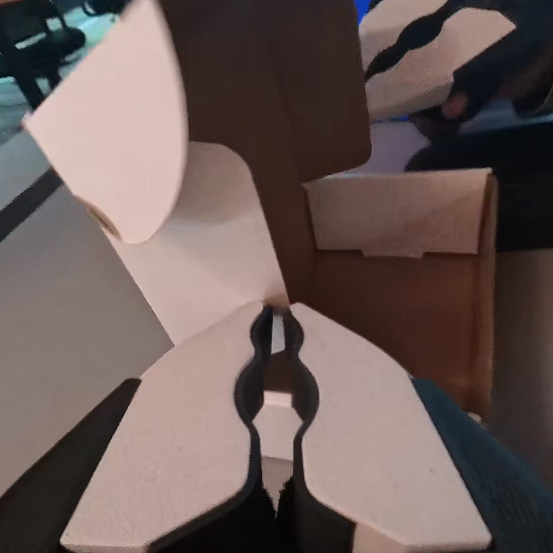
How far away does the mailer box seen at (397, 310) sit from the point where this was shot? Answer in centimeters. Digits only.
25.1
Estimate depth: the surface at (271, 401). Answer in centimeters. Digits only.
16.2
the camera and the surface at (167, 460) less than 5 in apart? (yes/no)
yes
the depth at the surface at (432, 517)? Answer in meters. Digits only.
0.062
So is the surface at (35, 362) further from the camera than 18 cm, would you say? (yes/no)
yes
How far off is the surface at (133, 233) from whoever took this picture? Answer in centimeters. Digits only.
11.1
